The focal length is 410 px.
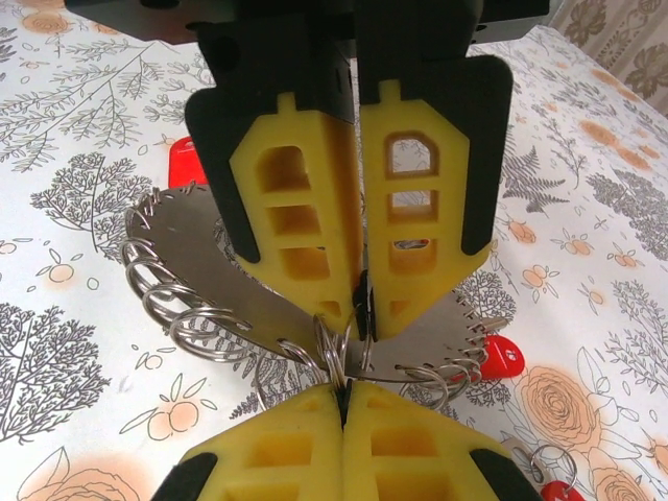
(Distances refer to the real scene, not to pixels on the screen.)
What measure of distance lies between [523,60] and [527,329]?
40.2 cm

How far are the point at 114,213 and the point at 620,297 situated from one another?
11.51 inches

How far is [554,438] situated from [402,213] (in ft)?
0.503

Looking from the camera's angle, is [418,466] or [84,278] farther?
[84,278]

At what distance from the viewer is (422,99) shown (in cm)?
6.9

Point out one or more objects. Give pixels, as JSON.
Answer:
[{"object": "keyring", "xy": [198, 251]}]

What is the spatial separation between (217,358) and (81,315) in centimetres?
5.7

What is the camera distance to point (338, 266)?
9.1 cm

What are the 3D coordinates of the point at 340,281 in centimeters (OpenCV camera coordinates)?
(0.1, 0.7, 9.4)

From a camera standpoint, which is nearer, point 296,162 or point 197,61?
point 296,162

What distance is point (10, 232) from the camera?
0.175m

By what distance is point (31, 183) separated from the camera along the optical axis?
0.194 metres

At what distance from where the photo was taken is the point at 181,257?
11.9cm

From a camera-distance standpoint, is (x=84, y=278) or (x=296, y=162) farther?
(x=84, y=278)

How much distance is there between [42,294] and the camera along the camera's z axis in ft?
0.529

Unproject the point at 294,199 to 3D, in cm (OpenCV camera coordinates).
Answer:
(-0.9, -1.0, 8.3)

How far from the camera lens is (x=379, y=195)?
80 millimetres

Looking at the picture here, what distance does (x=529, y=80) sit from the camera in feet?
1.467
